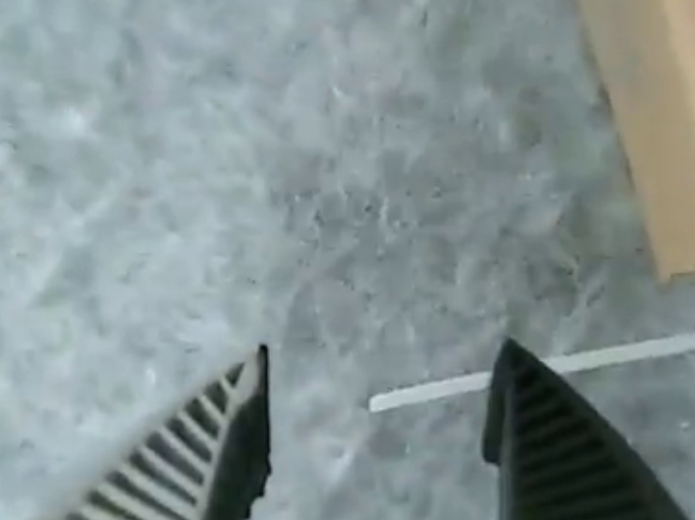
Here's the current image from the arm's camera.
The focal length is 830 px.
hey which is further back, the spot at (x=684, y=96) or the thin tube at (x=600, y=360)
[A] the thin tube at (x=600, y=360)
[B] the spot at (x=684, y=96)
A
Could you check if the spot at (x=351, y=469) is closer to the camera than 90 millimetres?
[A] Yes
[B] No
B
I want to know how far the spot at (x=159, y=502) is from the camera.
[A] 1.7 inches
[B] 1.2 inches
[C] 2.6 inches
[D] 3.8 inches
D
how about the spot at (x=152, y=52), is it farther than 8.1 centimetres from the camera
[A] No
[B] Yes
B
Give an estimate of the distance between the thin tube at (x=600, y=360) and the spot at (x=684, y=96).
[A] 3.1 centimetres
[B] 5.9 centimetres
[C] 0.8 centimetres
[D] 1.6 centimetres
B
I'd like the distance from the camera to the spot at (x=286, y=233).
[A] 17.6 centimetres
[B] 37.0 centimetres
A
